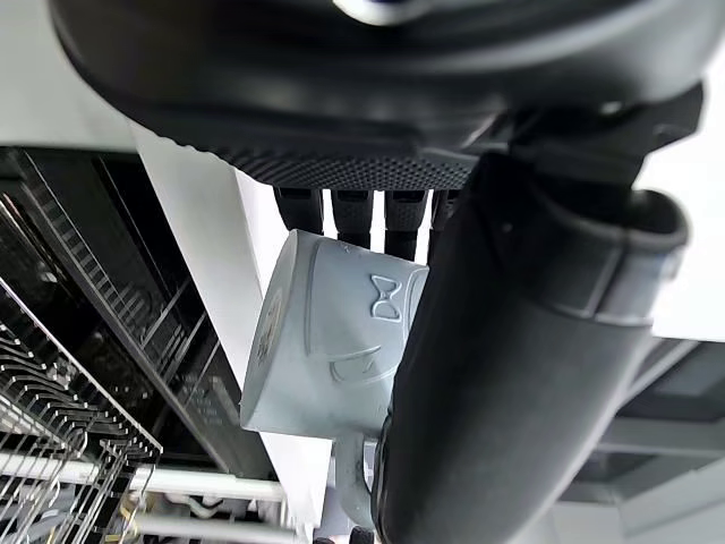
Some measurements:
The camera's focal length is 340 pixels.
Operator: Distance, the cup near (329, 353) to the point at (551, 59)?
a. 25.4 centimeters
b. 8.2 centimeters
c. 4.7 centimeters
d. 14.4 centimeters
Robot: b
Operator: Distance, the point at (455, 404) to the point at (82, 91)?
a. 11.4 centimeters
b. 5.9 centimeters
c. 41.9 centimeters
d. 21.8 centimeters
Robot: d
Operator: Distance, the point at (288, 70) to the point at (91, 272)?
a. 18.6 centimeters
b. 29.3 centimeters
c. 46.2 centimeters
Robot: b
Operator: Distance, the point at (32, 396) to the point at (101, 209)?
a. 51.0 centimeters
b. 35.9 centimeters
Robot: b
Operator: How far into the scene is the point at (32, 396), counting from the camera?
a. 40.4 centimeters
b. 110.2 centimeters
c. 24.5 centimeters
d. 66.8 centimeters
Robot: a
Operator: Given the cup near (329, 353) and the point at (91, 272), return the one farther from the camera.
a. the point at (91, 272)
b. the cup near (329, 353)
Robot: a
